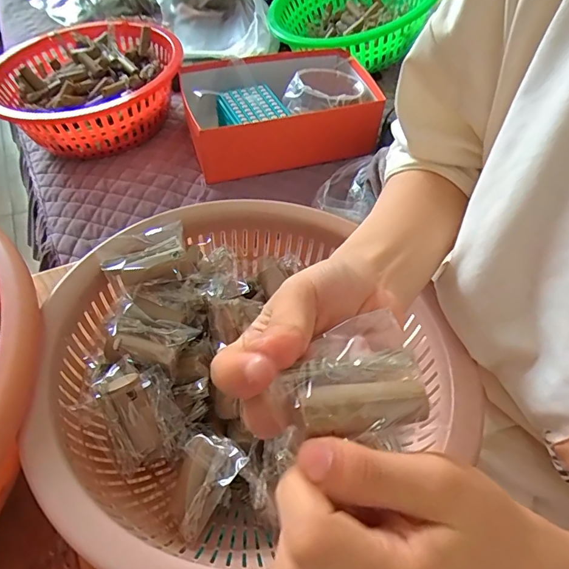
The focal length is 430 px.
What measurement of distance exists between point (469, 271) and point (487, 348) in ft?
0.171

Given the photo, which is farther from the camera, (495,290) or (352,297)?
(495,290)

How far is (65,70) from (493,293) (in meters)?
0.780

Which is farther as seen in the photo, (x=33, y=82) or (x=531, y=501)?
(x=33, y=82)

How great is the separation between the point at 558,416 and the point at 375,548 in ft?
0.509

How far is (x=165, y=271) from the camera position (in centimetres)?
32.7

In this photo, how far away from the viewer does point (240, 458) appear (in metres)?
0.277

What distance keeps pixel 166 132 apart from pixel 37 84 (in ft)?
0.743

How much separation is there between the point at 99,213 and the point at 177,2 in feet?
2.452

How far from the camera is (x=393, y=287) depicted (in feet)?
0.799

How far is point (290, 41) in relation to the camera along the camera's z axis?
0.862 m

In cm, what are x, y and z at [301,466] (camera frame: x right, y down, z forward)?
(0.6, 6.2, 14.9)

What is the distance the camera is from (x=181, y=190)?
2.212 feet

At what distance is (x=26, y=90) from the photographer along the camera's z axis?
702 mm

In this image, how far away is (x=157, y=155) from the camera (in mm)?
720

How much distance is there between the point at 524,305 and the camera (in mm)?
247

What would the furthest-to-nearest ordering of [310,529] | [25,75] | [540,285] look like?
[25,75] → [540,285] → [310,529]

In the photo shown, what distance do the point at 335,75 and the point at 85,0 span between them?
30.87 inches

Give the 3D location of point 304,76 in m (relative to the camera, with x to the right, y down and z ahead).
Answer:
(0.033, -0.347, 0.725)

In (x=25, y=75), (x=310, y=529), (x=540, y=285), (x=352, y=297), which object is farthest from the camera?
(x=25, y=75)

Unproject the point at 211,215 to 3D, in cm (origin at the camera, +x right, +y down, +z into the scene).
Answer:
(-6.3, -5.9, 36.9)

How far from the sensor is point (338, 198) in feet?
2.161

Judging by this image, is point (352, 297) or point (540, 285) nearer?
point (352, 297)
